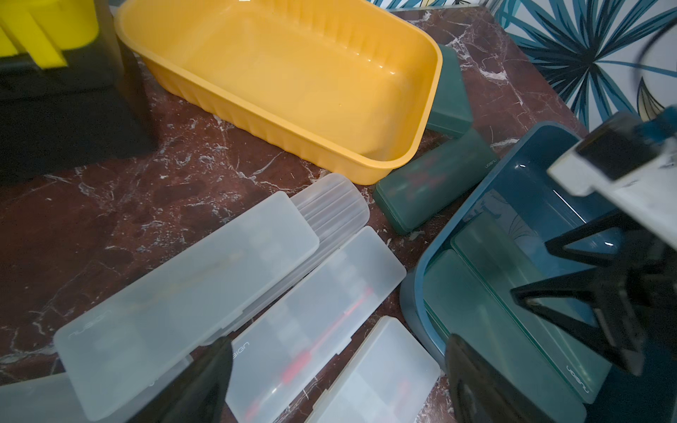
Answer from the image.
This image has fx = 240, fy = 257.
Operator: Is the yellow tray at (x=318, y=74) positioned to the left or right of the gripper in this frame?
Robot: Left
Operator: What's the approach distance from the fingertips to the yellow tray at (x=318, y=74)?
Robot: About 0.354 m
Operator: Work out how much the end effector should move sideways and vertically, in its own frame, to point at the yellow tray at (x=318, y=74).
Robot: Left: 0.029 m, up: 0.098 m
